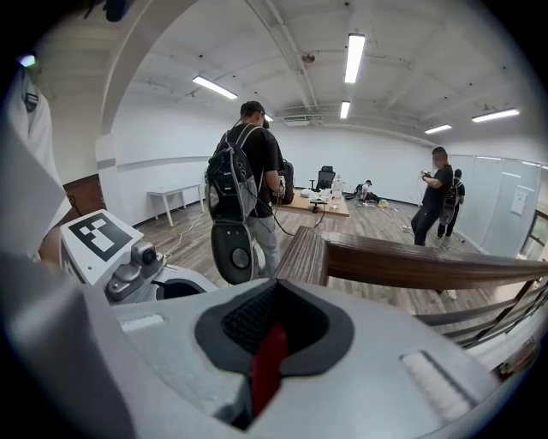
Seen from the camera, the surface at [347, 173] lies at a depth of 439.6 cm.
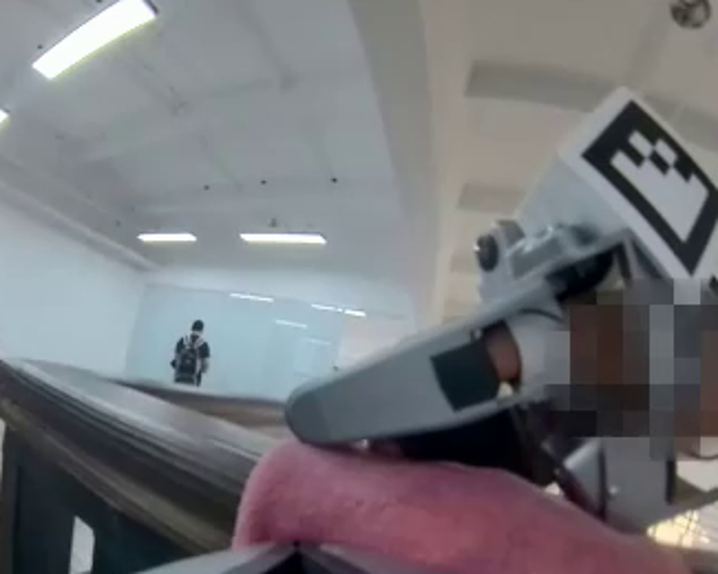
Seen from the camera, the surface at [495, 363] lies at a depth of 11.5 cm.
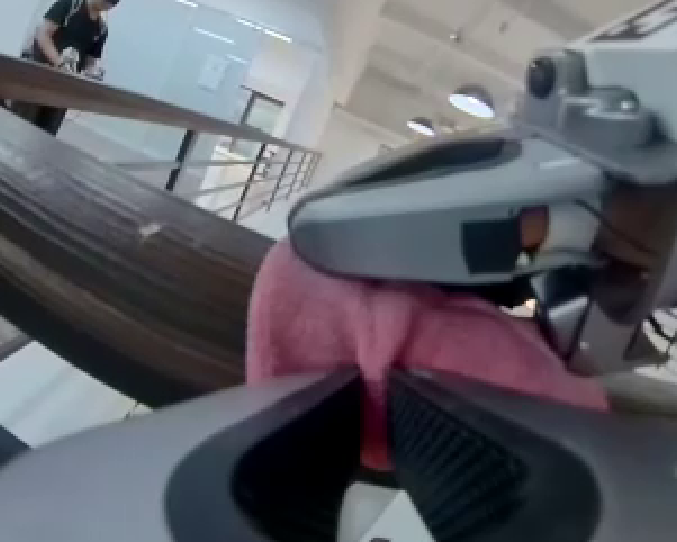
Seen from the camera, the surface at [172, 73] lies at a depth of 386.7 cm.
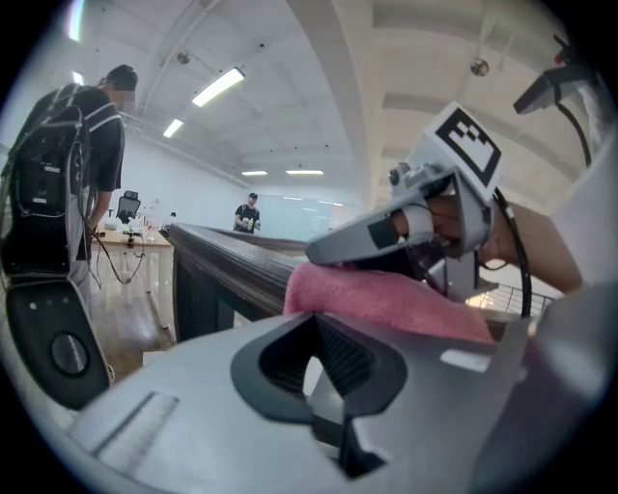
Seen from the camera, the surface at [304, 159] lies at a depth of 434.0 cm.
